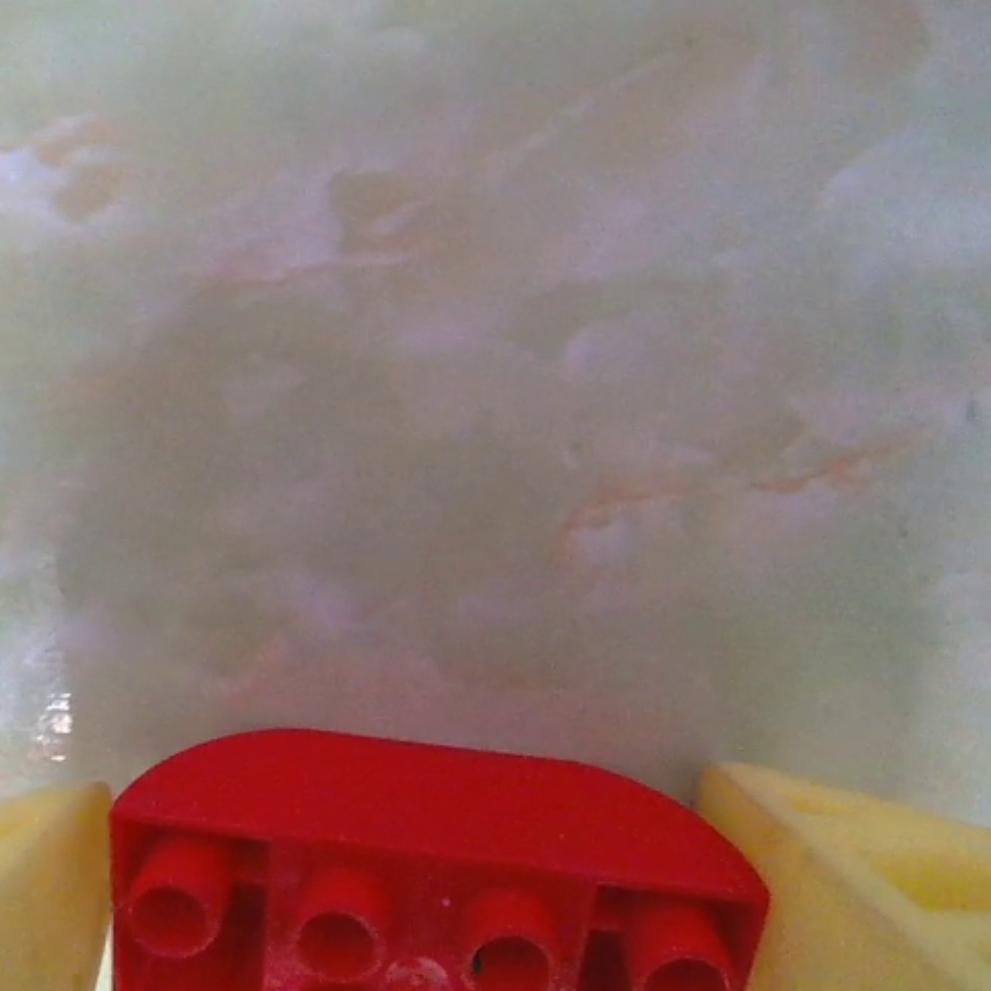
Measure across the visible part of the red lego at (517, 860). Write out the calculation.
True size ≈ 6.3 cm
Edge pixels: (112, 860), (744, 860)
Size in pixels = 744 - 112 = 632 px
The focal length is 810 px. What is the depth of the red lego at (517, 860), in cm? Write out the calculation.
Distance = focal length × true size / size in pixels = 810 × 6.3 / 632 = 8.1 cm
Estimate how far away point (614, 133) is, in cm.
7.6
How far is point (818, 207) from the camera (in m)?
0.076
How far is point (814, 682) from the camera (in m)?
0.089
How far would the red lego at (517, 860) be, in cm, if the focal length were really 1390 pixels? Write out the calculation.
Distance = focal length × true size / size in pixels = 1390 × 6.3 / 632 = 13.9 cm
